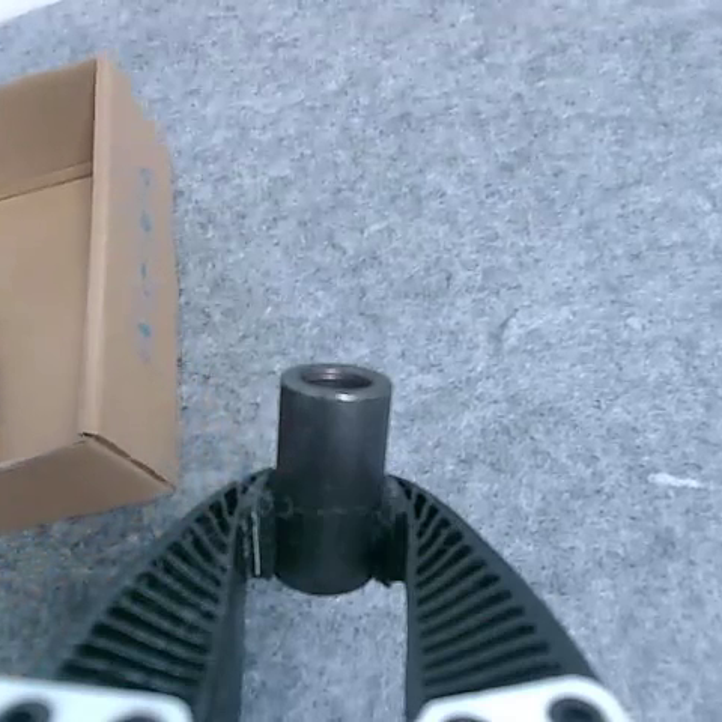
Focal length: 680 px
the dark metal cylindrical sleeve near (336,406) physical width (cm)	1.9
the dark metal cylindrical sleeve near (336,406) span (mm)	40
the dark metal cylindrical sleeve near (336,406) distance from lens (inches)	4.2
